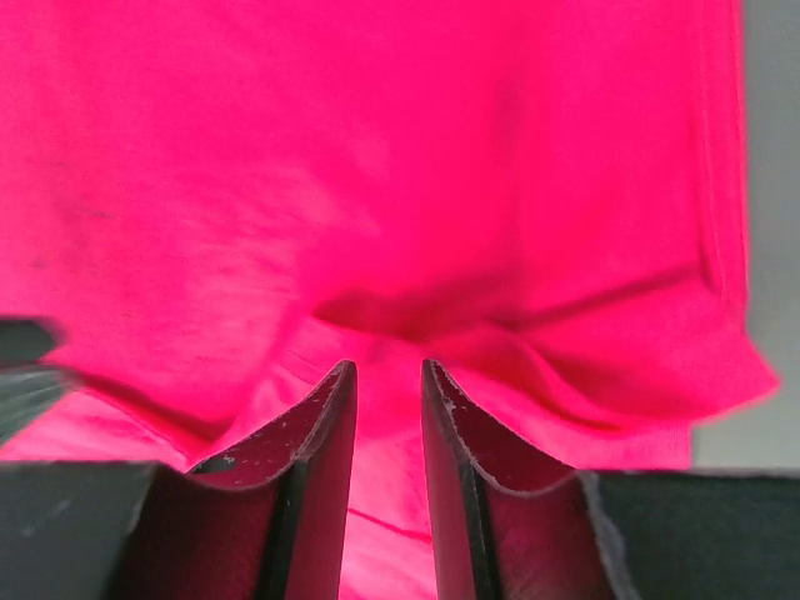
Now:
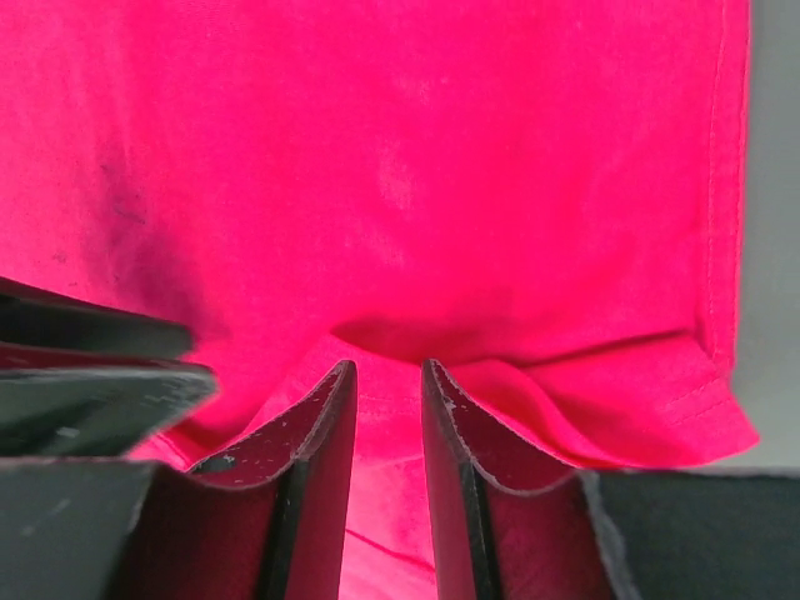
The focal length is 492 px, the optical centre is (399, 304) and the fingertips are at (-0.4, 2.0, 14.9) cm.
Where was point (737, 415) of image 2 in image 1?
[753, 360]
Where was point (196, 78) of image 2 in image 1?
[142, 54]
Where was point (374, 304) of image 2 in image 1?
[354, 279]
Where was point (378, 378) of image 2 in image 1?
[365, 357]
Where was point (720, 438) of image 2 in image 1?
[735, 386]
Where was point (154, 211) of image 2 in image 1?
[119, 206]
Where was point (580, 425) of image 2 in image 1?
[581, 386]
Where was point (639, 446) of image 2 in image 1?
[646, 403]
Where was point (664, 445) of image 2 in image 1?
[673, 399]
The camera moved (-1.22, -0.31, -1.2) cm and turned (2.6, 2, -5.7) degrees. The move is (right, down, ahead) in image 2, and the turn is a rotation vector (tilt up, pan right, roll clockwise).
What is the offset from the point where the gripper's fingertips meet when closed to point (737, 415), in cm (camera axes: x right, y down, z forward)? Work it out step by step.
In image 1: (753, 360)
Lens distortion: small
Corrected for the turn = (753, 360) rotated by (-2.6, -2, 5.7) degrees = (722, 415)
Parallax in x = 722 - 737 = -15 px
Pixels from centre = 722 - 399 = 323 px
Depth = (focal length * move right - pixels from centre * move ahead) / parallax = (492 * (-1.22) - 323 * (-1.2)) / (-15) = (-600.24 - (-387.6)) / (-15) = -212.64 / (-15) = 14.2 cm
Right of the camera = (x - centre x) * depth / focal length = (737 - 399) * 14.2 / 492 = 9.8 cm
Down from the camera = (y - centre y) * depth / focal length = (415 - 304) * 14.2 / 492 = 3.2 cm
From the fingertips = (right, down, depth) - fingertips = (9.8, 3.2, 14.2) - (-0.4, 2.0, 14.9) = (10.2, 1.2, -0.7) cm
Would the fingertips close on that exact spot? no
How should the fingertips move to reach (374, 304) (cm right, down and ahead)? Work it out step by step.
In image 1: (354, 279)
Lens distortion: small
Corrected for the turn = (354, 279) rotated by (-2.6, -2, 5.7) degrees = (338, 296)
Parallax in x = 338 - 374 = -36 px
Pixels from centre = 338 - 399 = -61 px
Depth = (focal length * move right - pixels from centre * move ahead) / parallax = (492 * (-1.22) - (-61) * (-1.2)) / (-36) = (-600.24 - 73.2) / (-36) = -673.44 / (-36) = 18.7 cm
Right of the camera = (x - centre x) * depth / focal length = (374 - 399) * 18.7 / 492 = -1.0 cm
Down from the camera = (y - centre y) * depth / focal length = (304 - 304) * 18.7 / 492 = 0.0 cm
From the fingertips = (right, down, depth) - fingertips = (-1.0, 0.0, 18.7) - (-0.4, 2.0, 14.9) = (-0.6, -2.0, 3.8) cm
Would the fingertips close on that exact spot? no
